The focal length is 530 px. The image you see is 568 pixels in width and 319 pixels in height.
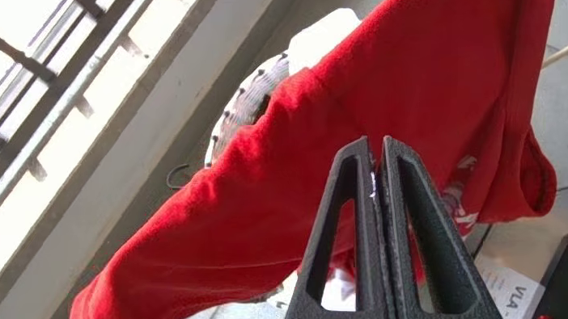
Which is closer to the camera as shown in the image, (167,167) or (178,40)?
(178,40)

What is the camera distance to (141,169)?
103.7 cm

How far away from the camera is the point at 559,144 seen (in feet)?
3.128

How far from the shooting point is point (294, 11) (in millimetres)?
1182

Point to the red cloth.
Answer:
[375, 65]

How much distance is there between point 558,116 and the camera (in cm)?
96.9

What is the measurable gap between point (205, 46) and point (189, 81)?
0.247 ft

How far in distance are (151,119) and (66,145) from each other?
0.513 feet

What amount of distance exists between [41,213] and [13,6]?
31.8 cm

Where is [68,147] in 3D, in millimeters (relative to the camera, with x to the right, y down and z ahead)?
(-350, -19, 889)

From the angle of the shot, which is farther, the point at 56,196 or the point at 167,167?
the point at 167,167

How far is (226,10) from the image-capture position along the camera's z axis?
1.007m

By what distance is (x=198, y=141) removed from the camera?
3.799ft

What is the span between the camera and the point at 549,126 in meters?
0.968

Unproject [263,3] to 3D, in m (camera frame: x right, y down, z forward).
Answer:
(-0.040, -0.320, 1.096)

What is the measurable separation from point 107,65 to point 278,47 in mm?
395

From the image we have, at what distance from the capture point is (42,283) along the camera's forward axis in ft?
3.121
